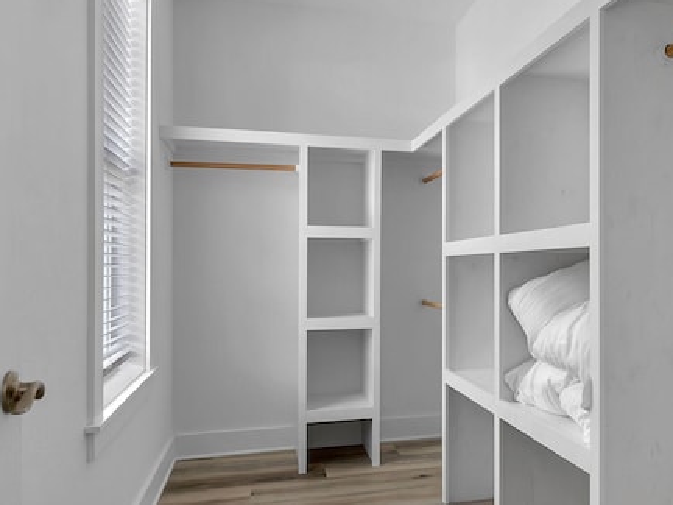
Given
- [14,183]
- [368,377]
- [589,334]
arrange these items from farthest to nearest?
[368,377] > [589,334] > [14,183]

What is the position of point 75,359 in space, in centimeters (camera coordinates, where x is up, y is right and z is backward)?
(-27, -66, -141)

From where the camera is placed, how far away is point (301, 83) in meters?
3.05

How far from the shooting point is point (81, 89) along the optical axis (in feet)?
4.82

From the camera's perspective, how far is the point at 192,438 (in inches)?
113

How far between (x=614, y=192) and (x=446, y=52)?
2265mm

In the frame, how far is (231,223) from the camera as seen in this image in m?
2.93

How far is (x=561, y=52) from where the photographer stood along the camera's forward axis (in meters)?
1.42

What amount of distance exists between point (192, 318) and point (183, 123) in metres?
1.04

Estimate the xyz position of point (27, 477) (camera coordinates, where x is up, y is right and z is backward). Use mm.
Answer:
(-451, -610, -1109)

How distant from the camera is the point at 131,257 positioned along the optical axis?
7.35 feet

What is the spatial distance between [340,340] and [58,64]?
2.01 m

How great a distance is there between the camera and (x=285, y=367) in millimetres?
2967

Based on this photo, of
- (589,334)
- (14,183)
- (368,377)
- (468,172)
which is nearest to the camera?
(14,183)

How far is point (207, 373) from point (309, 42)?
192 cm

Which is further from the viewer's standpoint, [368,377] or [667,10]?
[368,377]

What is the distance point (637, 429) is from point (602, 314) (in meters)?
0.29

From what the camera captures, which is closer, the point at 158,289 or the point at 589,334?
the point at 589,334

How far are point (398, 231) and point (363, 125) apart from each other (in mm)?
651

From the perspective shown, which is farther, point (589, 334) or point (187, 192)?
point (187, 192)

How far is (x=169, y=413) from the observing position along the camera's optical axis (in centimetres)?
276

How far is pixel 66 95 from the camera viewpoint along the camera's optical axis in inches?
53.3

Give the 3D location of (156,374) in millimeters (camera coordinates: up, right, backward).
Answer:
(-539, -777, -2387)
